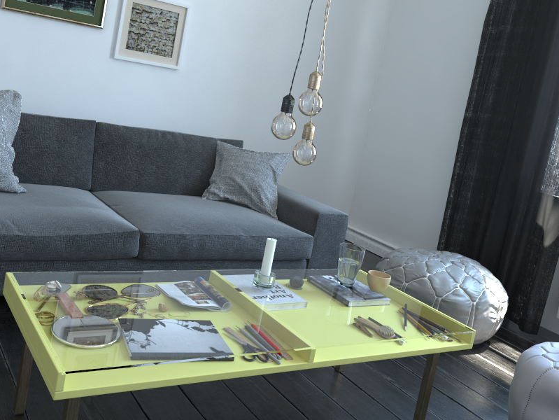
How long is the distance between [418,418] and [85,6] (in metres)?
2.70

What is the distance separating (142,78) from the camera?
368cm

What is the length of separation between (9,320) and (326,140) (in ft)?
9.10

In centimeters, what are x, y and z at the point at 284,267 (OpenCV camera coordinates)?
(2, 29, 319)

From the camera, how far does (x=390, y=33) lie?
4613mm

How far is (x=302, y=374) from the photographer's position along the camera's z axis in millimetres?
2497

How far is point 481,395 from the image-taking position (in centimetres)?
265

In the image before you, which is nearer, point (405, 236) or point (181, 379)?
point (181, 379)

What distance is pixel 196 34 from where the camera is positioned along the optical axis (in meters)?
3.79

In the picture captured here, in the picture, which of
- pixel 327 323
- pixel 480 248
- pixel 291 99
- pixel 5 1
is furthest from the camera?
pixel 327 323

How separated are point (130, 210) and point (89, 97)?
96cm

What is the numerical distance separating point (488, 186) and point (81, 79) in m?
2.48

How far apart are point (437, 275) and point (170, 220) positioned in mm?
1319

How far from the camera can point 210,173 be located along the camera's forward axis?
11.9ft

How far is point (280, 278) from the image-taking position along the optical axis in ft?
39.7

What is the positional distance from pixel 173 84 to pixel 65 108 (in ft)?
2.25

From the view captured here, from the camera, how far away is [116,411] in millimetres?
1979

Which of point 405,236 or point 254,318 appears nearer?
point 405,236

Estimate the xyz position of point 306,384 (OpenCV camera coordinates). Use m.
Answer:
(0.10, 0.66, 2.42)

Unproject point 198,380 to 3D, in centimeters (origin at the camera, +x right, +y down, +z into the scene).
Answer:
(-20, 41, 156)

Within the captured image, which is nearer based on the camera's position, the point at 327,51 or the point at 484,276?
the point at 484,276

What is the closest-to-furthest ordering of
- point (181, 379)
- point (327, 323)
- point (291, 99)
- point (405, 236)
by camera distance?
point (181, 379) → point (291, 99) → point (405, 236) → point (327, 323)

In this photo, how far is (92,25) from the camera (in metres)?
3.40
